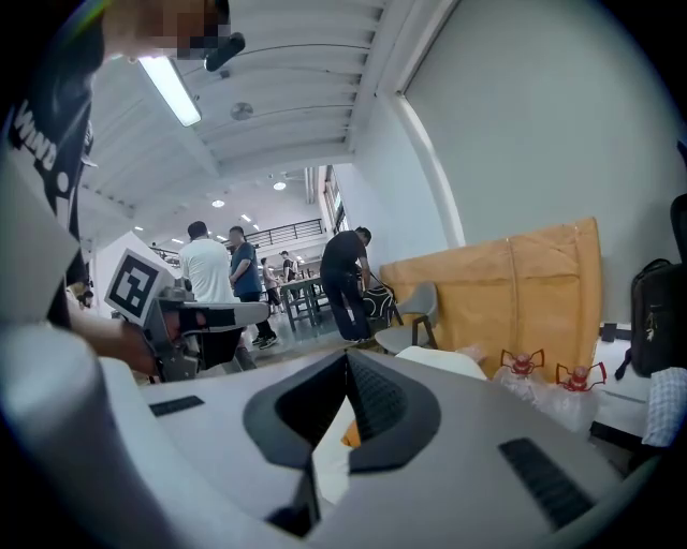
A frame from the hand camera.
Looking at this photo, is point (308, 317) or point (349, 157) farther from where the picture was taken?
point (308, 317)
In three-dimensional space, how far apart are point (349, 157) and point (329, 271) in meters? Leave out the unit.
1.79
Is point (485, 199) set back farther from the camera than point (411, 124)?
No
